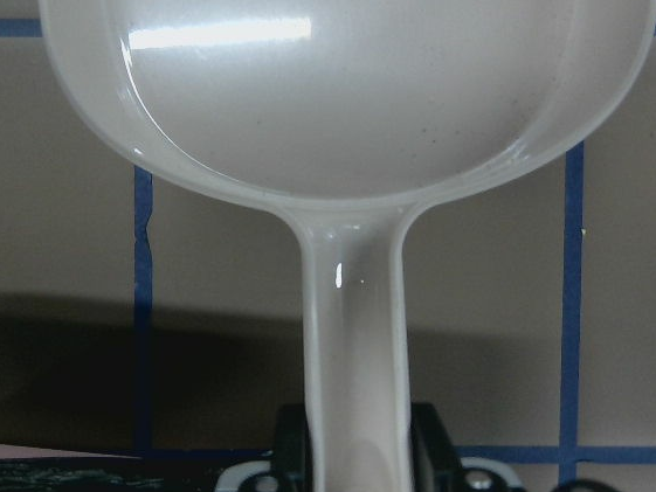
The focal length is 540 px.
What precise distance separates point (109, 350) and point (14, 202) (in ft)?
0.315

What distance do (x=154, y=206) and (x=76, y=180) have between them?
0.045 meters

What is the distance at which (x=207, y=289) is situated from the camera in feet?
0.966

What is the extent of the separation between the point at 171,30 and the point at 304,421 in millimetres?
167

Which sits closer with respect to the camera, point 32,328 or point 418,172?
point 418,172

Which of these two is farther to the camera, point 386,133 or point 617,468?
point 617,468

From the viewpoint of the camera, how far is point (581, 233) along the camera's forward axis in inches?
11.66

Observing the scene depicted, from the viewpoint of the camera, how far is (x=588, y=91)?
0.218 m

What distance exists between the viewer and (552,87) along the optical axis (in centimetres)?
22.1

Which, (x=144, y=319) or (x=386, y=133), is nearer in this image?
(x=386, y=133)

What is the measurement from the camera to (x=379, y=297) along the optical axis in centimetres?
16.0

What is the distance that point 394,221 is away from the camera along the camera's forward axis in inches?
6.44

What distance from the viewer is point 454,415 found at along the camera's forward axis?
0.297 meters

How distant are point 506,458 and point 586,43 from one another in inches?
8.36

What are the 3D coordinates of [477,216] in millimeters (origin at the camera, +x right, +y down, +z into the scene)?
(80, -16, 295)

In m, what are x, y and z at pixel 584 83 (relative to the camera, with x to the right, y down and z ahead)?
(0.102, -0.065, 0.218)

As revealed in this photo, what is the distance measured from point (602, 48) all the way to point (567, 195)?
0.096 meters

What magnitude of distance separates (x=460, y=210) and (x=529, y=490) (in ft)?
0.515

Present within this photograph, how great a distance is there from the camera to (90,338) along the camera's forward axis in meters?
0.294

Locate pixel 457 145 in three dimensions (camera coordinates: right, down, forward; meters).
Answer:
(0.052, -0.041, 0.221)

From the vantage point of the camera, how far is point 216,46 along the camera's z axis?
0.736 ft
